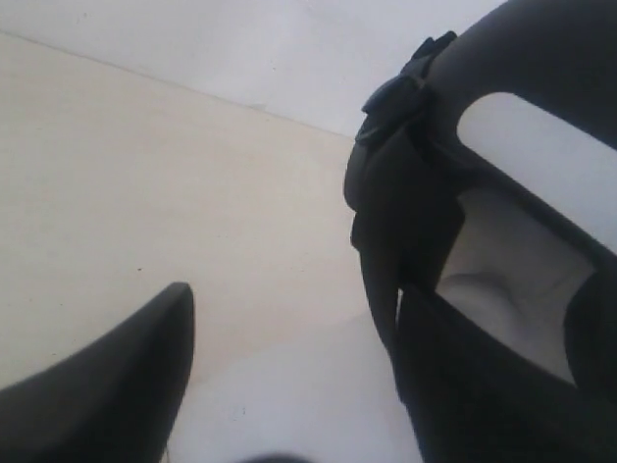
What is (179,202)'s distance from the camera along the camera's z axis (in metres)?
0.482

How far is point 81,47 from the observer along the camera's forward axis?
1.703 ft

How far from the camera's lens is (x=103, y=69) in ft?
1.763

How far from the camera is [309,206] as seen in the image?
0.592 metres

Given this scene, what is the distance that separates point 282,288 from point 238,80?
29.0cm

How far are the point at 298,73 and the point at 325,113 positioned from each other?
0.090 meters

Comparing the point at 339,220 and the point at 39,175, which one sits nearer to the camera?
the point at 39,175

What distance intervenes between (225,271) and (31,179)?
0.181 m

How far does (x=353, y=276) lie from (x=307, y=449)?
20.7cm

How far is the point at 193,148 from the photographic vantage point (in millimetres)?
542

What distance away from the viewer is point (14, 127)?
0.426 m

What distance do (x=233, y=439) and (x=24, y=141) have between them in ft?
1.010

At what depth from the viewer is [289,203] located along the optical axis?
576 mm

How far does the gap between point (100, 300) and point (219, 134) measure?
0.273 meters

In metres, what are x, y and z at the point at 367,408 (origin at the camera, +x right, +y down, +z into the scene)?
(0.053, 0.160, 0.449)

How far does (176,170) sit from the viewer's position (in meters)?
0.506

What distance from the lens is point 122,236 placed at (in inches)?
16.58

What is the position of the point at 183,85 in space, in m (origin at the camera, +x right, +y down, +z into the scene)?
(-0.156, -0.183, 0.601)

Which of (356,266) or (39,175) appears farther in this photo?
(356,266)

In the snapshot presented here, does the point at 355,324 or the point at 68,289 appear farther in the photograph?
the point at 355,324

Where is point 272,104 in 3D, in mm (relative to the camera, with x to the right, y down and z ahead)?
(-50, -176, 662)
